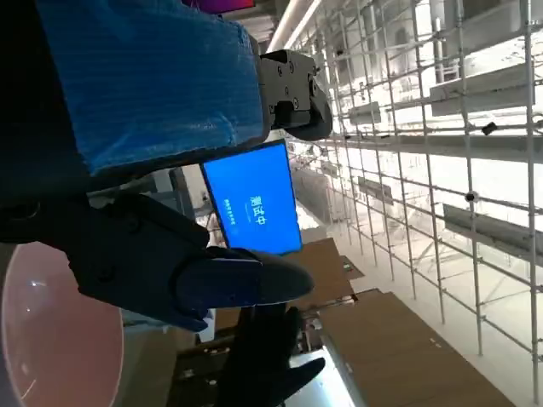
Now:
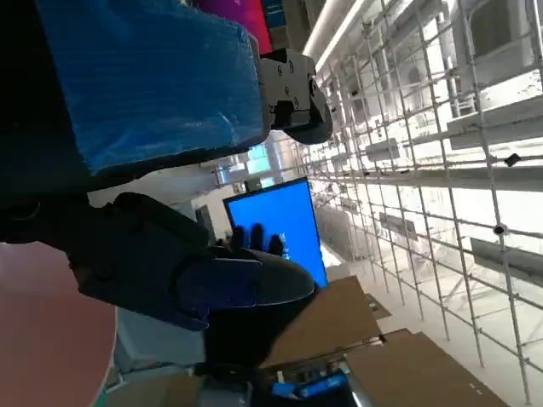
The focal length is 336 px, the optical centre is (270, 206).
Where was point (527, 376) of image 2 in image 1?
[482, 331]
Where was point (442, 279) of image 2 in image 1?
[414, 243]
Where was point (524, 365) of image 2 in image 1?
[481, 322]
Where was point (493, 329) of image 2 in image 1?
[456, 290]
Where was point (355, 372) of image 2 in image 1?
[327, 329]
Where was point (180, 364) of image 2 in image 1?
[154, 323]
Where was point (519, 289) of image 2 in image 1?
[483, 254]
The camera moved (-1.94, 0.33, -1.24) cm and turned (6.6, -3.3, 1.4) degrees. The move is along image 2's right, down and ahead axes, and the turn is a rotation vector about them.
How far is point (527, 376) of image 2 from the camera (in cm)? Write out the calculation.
In image 1: (482, 331)
Lens distortion: small
Corrected for the turn = (482, 331) rotated by (-6.6, 3.3, -1.4) degrees = (526, 377)
Shift in x = 526 - 527 = -1 px, too small to triangulate
Depth ≈ 284.7 cm
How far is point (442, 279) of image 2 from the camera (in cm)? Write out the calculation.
In image 1: (414, 243)
Lens distortion: small
Corrected for the turn = (414, 243) rotated by (-6.6, 3.3, -1.4) degrees = (442, 280)
Shift in y = 280 - 279 = 1 px, too small to triangulate
Depth ≈ 404.6 cm
